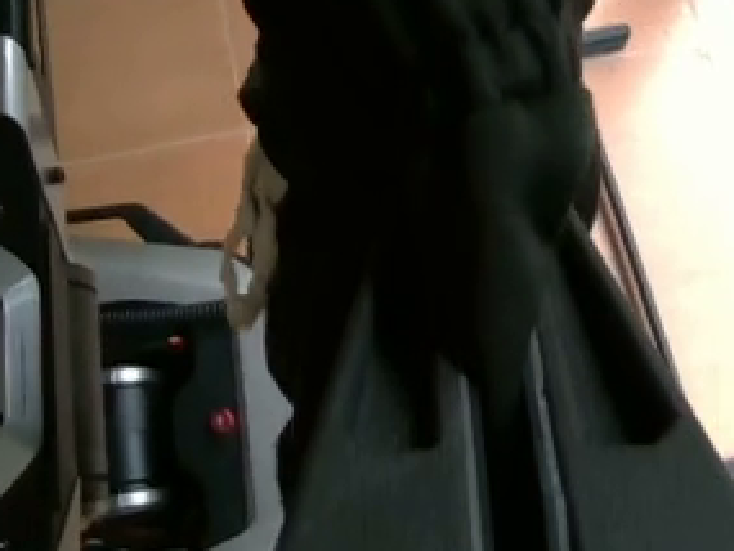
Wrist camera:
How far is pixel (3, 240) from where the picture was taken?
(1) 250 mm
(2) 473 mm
2
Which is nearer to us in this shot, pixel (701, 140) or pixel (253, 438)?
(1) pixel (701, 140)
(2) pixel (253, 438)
2
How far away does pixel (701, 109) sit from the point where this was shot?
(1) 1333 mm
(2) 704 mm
1
